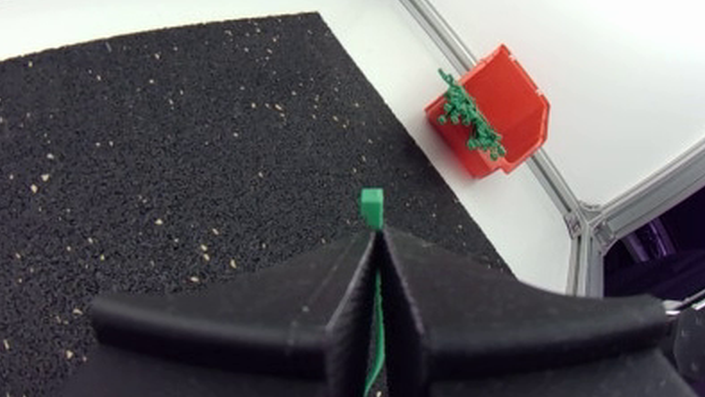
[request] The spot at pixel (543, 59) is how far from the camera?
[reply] The camera is separated from the spot at pixel (543, 59) by 71.6 cm.
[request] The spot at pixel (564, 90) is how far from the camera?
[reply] The camera is separated from the spot at pixel (564, 90) by 72.0 cm.
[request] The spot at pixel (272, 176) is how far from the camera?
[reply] The camera is separated from the spot at pixel (272, 176) by 33.0 cm.
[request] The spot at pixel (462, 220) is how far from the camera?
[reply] The camera is separated from the spot at pixel (462, 220) by 48.8 cm.
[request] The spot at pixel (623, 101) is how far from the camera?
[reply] The camera is separated from the spot at pixel (623, 101) by 66.4 cm.
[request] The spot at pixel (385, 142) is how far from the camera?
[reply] The camera is separated from the spot at pixel (385, 142) by 46.2 cm.
